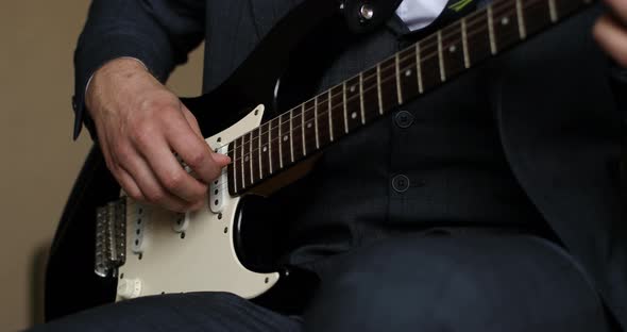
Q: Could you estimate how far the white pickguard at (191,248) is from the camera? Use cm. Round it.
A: 129 cm
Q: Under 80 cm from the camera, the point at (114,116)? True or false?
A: False
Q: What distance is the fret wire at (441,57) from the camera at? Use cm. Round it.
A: 104 cm
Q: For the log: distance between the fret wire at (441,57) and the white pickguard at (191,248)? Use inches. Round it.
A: 16 in
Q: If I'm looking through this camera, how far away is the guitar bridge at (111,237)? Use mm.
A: 1403 mm
